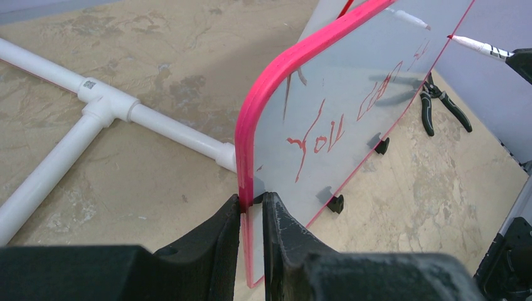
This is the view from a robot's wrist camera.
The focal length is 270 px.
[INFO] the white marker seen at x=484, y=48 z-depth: 0.267m
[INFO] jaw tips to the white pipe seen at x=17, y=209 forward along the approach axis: 0.057m
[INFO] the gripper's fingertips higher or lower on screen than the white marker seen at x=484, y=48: lower
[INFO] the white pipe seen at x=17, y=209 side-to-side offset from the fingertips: 0.247m left
